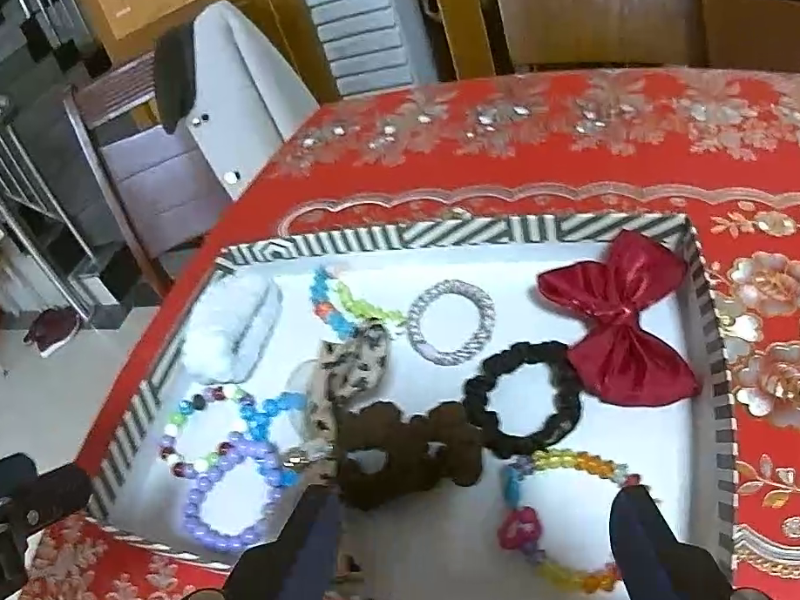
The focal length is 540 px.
To nest the red bow onto the brown scrunchie at (406, 442), which horizontal direction must the red bow move as the camera sees it: left or right? Format: JSON
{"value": "left"}
A mislabeled point sits on the red bow although it was supposed to mark the brown scrunchie at (406, 442). Is the mistake an offset to the left or right? Format: JSON
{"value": "right"}
